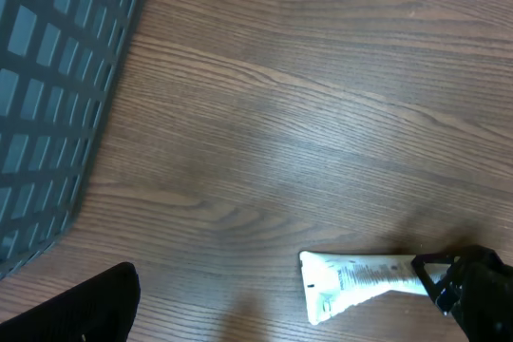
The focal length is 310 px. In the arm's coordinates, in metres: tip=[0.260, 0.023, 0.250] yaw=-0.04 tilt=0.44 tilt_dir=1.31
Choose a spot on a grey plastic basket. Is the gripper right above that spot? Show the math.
Grey plastic basket: pixel (61, 39)
Spot straight below the gripper: (270, 195)
Offset right in the image: about -0.143 m
Offset up in the image: about 0.116 m
Image right, in the arm's axes = (cos(yaw), sin(yaw)) = (cos(-0.04), sin(-0.04)) = (0.999, -0.040)
Image up, in the arm's axes = (-sin(yaw), cos(yaw)) = (0.040, 0.999)
Move = offset right * image right + offset up * image up = -0.143 * (0.999, -0.040) + 0.116 * (0.040, 0.999) = (-0.138, 0.122) m
New position = tip + move = (0.260, 0.023) + (-0.138, 0.122) = (0.122, 0.145) m
Length of the move = sqrt((-0.138)^2 + 0.122^2) = 0.184 m
Lined up (within 0.02 m)? 0.184 >= 0.02, so no
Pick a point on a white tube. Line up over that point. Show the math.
White tube: pixel (346, 279)
Spot straight below the gripper: (270, 195)
Offset right in the image: about 0.084 m
Offset up in the image: about -0.092 m
Image right, in the arm's axes = (cos(yaw), sin(yaw)) = (cos(-0.04), sin(-0.04)) = (0.999, -0.040)
Image up, in the arm's axes = (-sin(yaw), cos(yaw)) = (0.040, 0.999)
Move = offset right * image right + offset up * image up = 0.084 * (0.999, -0.040) + (-0.092) * (0.040, 0.999) = (0.080, -0.095) m
New position = tip + move = (0.260, 0.023) + (0.080, -0.095) = (0.340, -0.072) m
Length of the move = sqrt(0.080^2 + (-0.095)^2) = 0.124 m
Already lined up (within 0.02 m)? 0.124 >= 0.02, so no
